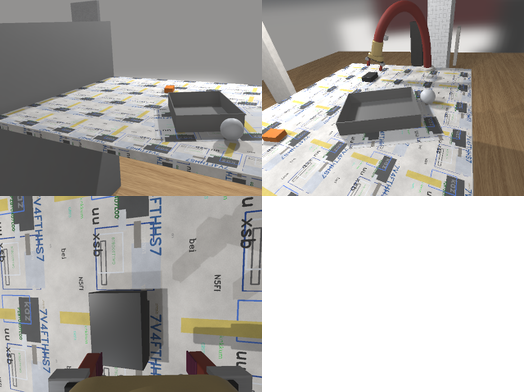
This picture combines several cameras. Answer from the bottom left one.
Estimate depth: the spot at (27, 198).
28.7 cm
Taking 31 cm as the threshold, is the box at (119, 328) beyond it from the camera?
no
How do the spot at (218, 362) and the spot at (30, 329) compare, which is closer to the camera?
the spot at (218, 362)
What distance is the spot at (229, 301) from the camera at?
21.1 cm
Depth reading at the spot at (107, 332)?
22.9 cm
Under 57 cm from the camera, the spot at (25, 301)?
yes
